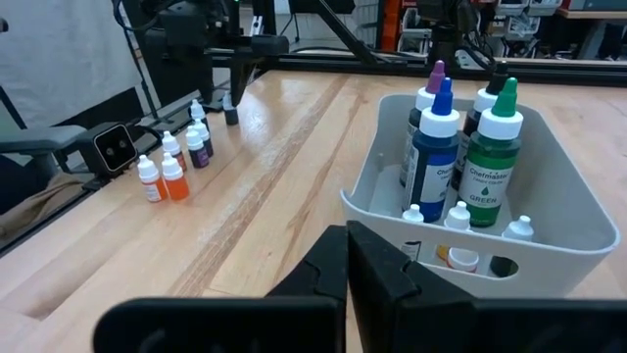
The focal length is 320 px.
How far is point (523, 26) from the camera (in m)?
1.77
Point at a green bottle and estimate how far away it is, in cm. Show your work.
Pixel: (495, 141)
Edge pixels: (469, 144), (516, 159)
Size in the image = sqrt((516 - 469)^2 + (159 - 144)^2) = 49 px
Physical size: about 3.4 cm
Depth = focal length * physical size / size in the image = 320 * 3.4 / 49 = 22.2 cm
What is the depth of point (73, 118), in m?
1.93
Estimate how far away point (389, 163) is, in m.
0.33
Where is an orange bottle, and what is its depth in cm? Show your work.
Pixel: (172, 171)
Edge pixels: (165, 153), (182, 198)
Size in the image = sqrt((182 - 165)^2 + (198 - 153)^2) = 48 px
Physical size: about 4.7 cm
Depth = focal length * physical size / size in the image = 320 * 4.7 / 48 = 31.3 cm
